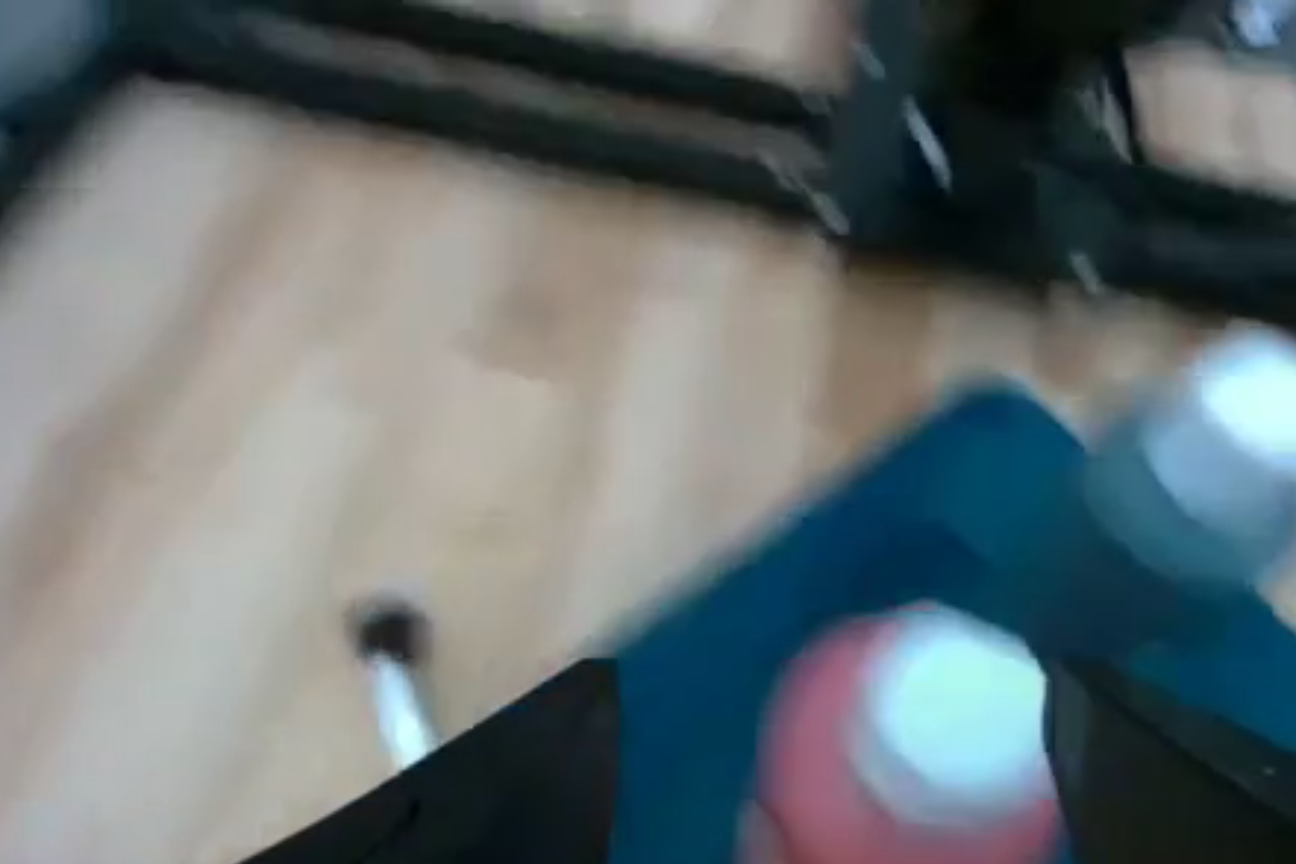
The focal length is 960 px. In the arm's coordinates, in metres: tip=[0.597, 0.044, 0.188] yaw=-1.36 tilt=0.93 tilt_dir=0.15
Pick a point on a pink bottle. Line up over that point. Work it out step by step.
Pink bottle: pixel (903, 780)
Where the gripper would land: (793, 853)
Gap right in the picture ≈ 0.014 m
Gap up in the picture ≈ 0.004 m
Picture right, in the arm's axes = (cos(yaw), sin(yaw)) = (cos(-1.36), sin(-1.36)) = (0.209, -0.978)
Picture up, in the arm's axes = (-sin(yaw), cos(yaw)) = (0.978, 0.209)
Move = gap right * picture right + gap up * picture up = 0.014 * (0.209, -0.978) + 0.004 * (0.978, 0.209) = (0.007, -0.013) m
Target = tip + move = (0.597, 0.044) + (0.007, -0.013) = (0.604, 0.031) m
Length of the move = sqrt(0.007^2 + (-0.013)^2) = 0.015 m
Lined up before moving (within 0.02 m)? 0.015 < 0.02, so yes
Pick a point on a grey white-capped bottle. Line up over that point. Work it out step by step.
Grey white-capped bottle: pixel (1212, 483)
Where the gripper would land: (793, 853)
Gap right in the picture ≈ 0.078 m
Gap up in the picture ≈ 0.063 m
Picture right, in the arm's axes = (cos(yaw), sin(yaw)) = (cos(-1.36), sin(-1.36)) = (0.209, -0.978)
Picture up, in the arm's axes = (-sin(yaw), cos(yaw)) = (0.978, 0.209)
Move = gap right * picture right + gap up * picture up = 0.078 * (0.209, -0.978) + 0.063 * (0.978, 0.209) = (0.078, -0.063) m
Target = tip + move = (0.597, 0.044) + (0.078, -0.063) = (0.675, -0.019) m
Length of the move = sqrt(0.078^2 + (-0.063)^2) = 0.100 m
Lined up before moving (within 0.02 m)? 0.100 >= 0.02, so no
